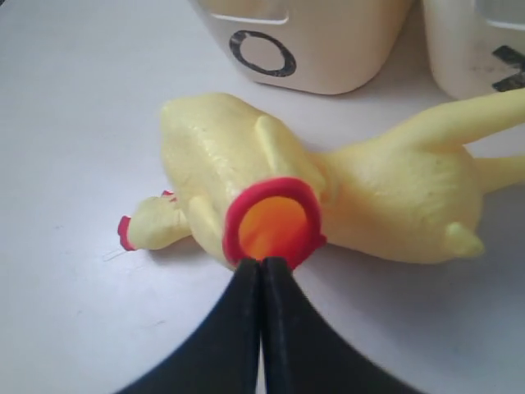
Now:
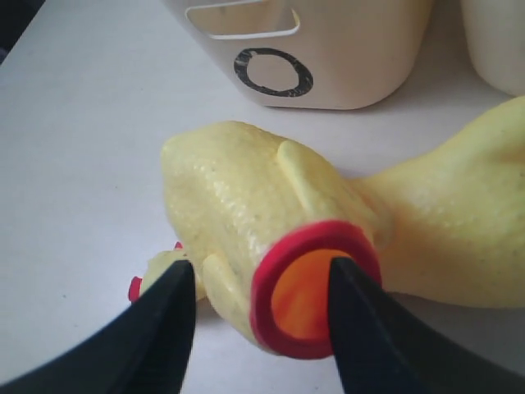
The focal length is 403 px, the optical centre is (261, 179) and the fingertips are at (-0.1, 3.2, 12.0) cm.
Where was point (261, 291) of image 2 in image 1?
[232, 222]
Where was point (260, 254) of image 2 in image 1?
[234, 195]
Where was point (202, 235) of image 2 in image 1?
[190, 181]
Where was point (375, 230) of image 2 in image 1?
[322, 190]
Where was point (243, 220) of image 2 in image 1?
[224, 170]
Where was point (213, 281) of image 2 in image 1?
[196, 216]
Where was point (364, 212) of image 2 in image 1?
[316, 176]
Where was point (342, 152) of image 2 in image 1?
[312, 129]
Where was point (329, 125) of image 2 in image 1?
[306, 105]
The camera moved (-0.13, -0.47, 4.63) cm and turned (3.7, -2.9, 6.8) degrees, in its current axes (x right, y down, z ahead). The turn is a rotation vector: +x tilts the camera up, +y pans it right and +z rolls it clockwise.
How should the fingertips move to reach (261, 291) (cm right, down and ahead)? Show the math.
In image 1: (232, 222)
Lens distortion: small
With the camera's turn undone = (232, 222) rotated by (-3.7, 2.9, -6.8) degrees = (259, 250)
Disparity in y = 250 − 291 = -41 px
Pixels from centre = 250 − 179 = 71 px
Depth = (focal length × move down − pixels from centre × move ahead) ÷ disparity = (403 × (-0.47) − 71 × 4.63) ÷ (-41) = (-189.41 − 328.73) ÷ (-41) = -518.14 ÷ (-41) = 12.6 cm
Right of the camera = (x − centre x) × depth ÷ focal length = (261 − 261) × 12.6 ÷ 403 = 0.0 cm
Down from the camera = (y − centre y) × depth ÷ focal length = (291 − 179) × 12.6 ÷ 403 = 3.5 cm
Offset = (right, down, depth) − fingertips = (0.0, 3.5, 12.6) − (-0.1, 3.2, 12.0) = (0.1, 0.3, 0.6) cm
Is that point where the fingertips would close? yes
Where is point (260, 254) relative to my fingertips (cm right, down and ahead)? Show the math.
In image 1: (234, 195)
Lens distortion: small
With the camera's turn undone = (234, 195) rotated by (-3.7, 2.9, -6.8) degrees = (258, 223)
Disparity in y = 223 − 254 = -31 px
Pixels from centre = 223 − 179 = 44 px
Depth = (focal length × move down − pixels from centre × move ahead) ÷ disparity = (403 × (-0.47) − 44 × 4.63) ÷ (-31) = (-189.41 − 203.72) ÷ (-31) = -393.13 ÷ (-31) = 12.7 cm
Right of the camera = (x − centre x) × depth ÷ focal length = (260 − 261) × 12.7 ÷ 403 = 0.0 cm
Down from the camera = (y − centre y) × depth ÷ focal length = (254 − 179) × 12.7 ÷ 403 = 2.4 cm
Offset = (right, down, depth) − fingertips = (0.0, 2.4, 12.7) − (-0.1, 3.2, 12.0) = (0.1, -0.8, 0.7) cm
Is that point where the fingertips would close? maybe
